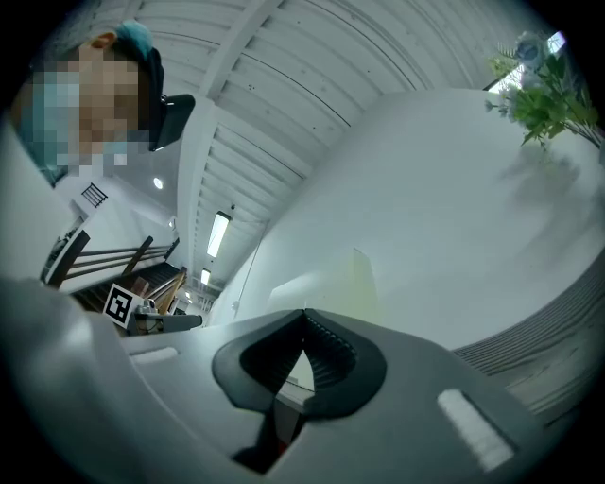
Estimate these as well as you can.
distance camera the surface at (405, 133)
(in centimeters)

The surface at (405, 133) sits about 40.4 centimeters away.

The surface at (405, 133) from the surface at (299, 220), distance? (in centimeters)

72.2 centimeters or so.

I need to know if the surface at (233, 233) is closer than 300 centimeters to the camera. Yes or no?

Yes

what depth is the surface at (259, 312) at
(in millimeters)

It's 729 millimeters away.

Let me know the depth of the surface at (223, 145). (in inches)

About 51.7 inches.

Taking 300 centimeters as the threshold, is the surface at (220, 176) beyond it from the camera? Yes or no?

No

